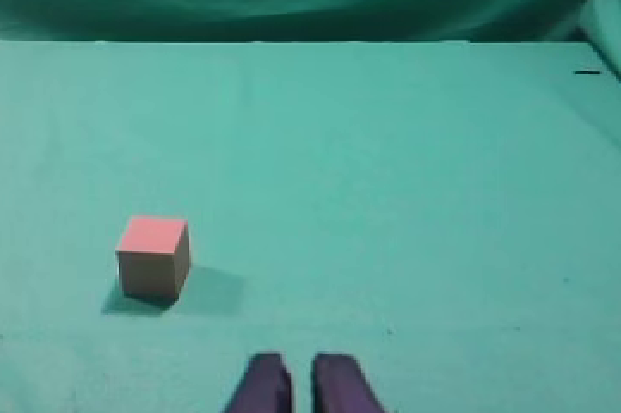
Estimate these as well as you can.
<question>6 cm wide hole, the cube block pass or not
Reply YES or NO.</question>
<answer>YES</answer>
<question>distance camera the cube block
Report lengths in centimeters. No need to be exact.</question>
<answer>About 44 cm</answer>
